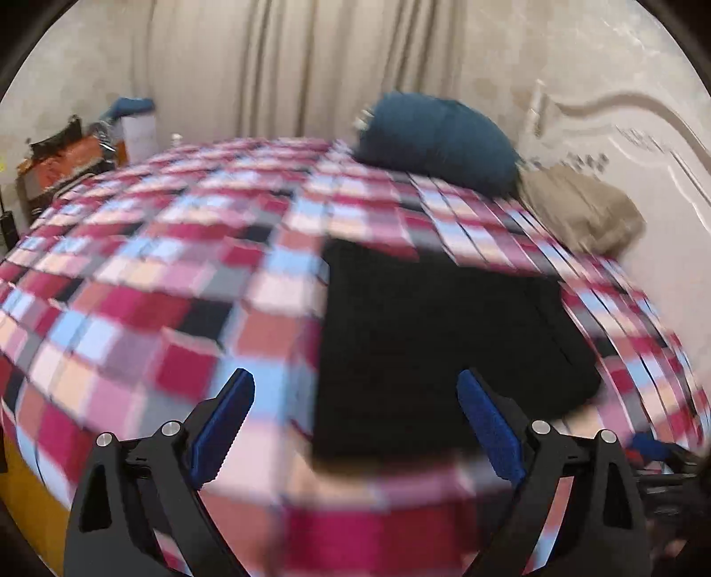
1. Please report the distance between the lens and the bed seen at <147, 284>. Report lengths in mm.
Its depth is about 267 millimetres.
